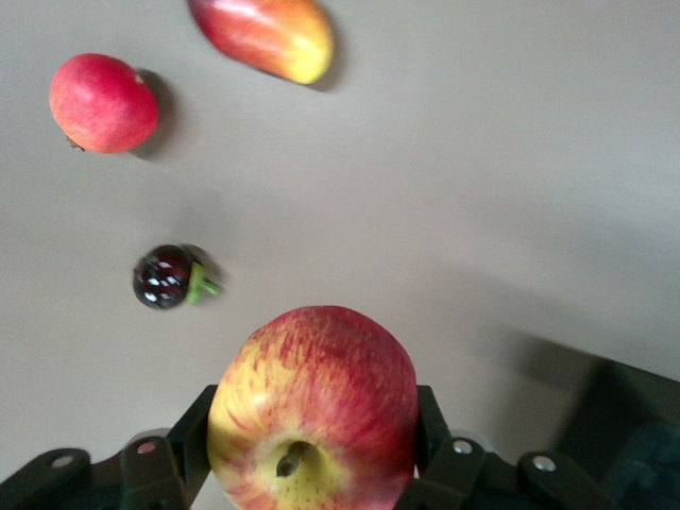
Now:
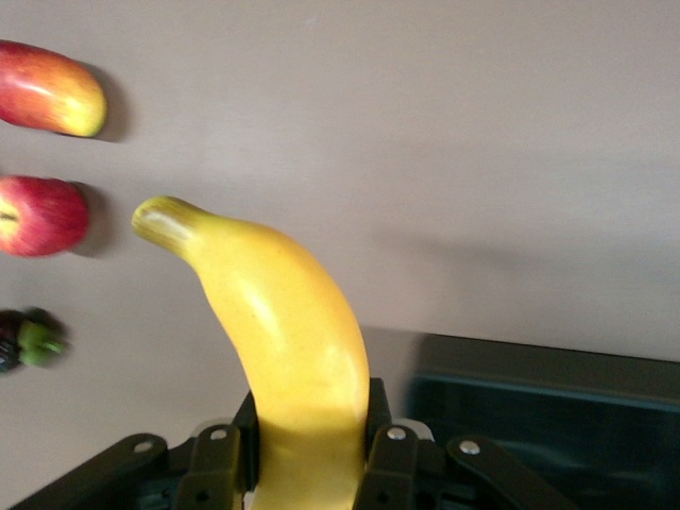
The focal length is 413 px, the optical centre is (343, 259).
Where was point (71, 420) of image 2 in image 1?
[208, 357]
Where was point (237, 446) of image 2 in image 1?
on the gripper
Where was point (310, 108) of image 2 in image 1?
[560, 105]
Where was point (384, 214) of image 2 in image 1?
[603, 231]
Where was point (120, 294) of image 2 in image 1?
[289, 251]
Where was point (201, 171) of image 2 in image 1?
[414, 145]
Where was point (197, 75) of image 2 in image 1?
[438, 39]
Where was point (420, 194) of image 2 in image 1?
[650, 220]
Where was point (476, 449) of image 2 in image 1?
on the gripper
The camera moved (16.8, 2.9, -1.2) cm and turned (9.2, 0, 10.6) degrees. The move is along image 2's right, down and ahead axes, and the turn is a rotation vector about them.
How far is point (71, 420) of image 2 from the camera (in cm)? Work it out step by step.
In image 1: (208, 357)
Lens distortion: small
Without the rotation = (208, 357) rotated by (-9.2, 0, -10.6) degrees = (228, 455)
Parallax in x = 228 − 71 = 157 px
Pixels from centre = 228 − 343 = -115 px
Depth = (focal length × move right − pixels from centre × move ahead) / parallax = (413 × 16.8 − (-115) × (-1.2)) / 157 = (6938.4 − 138) / 157 = 6800.4 / 157 = 43.3 cm
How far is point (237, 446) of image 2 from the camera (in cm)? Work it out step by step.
In image 1: it moves with the camera, so can't triangulate
Estimated depth ≈ 11.1 cm
